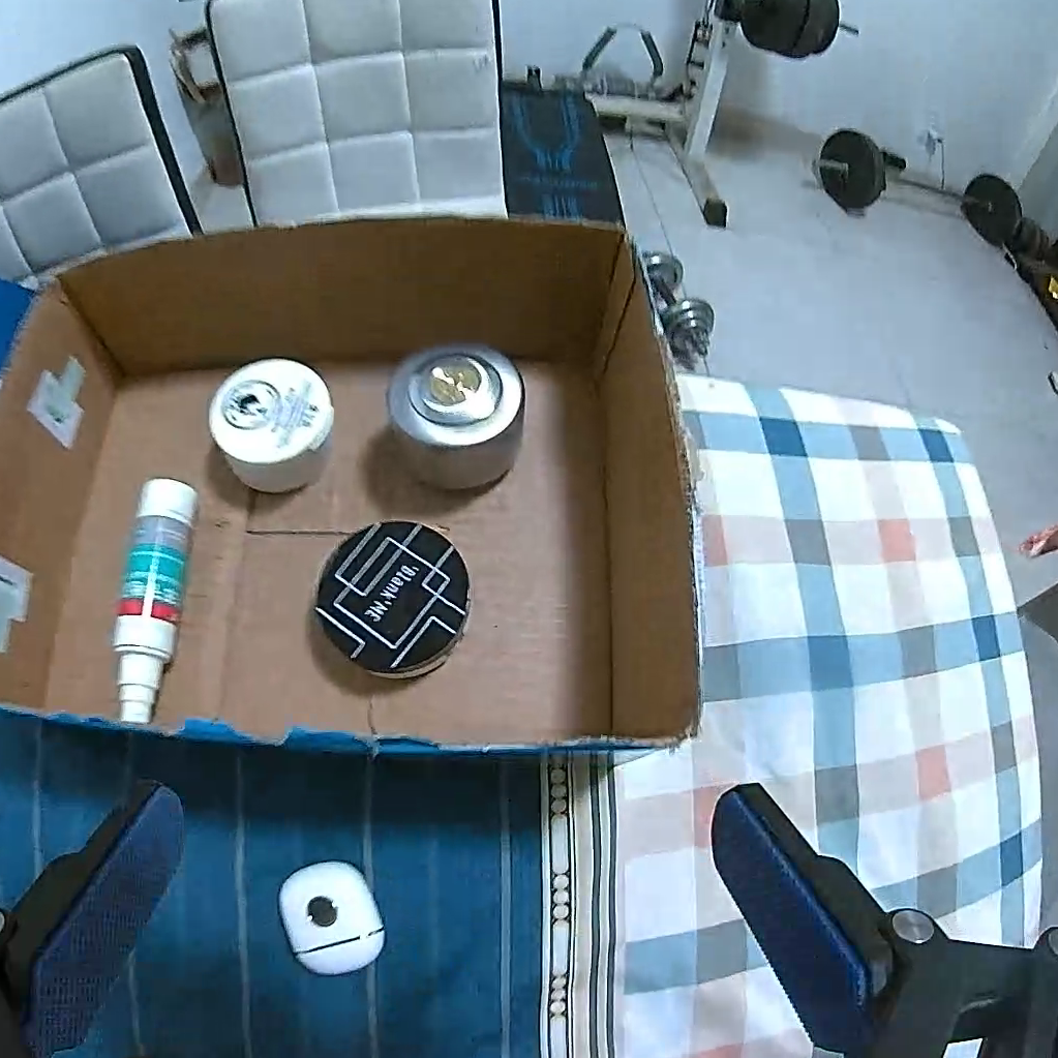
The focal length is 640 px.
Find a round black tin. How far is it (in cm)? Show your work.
Pixel: (394, 599)
Edge pixels: (373, 674), (414, 522)
Span in the image = √((414 − 373)² + (674 − 522)²) = 157 px
True span ≈ 7.3 cm
Distance from the camera = focal length × true span ÷ span in the image = 640 × 7.3 ÷ 157 = 29.8 cm
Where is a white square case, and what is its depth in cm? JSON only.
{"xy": [332, 919], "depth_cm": 25.8}
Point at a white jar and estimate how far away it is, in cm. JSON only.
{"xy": [272, 423], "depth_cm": 31.1}
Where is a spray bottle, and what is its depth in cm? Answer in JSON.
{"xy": [156, 586], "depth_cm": 29.5}
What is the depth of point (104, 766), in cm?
29.7
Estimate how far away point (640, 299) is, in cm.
25.8
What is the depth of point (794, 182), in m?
1.454
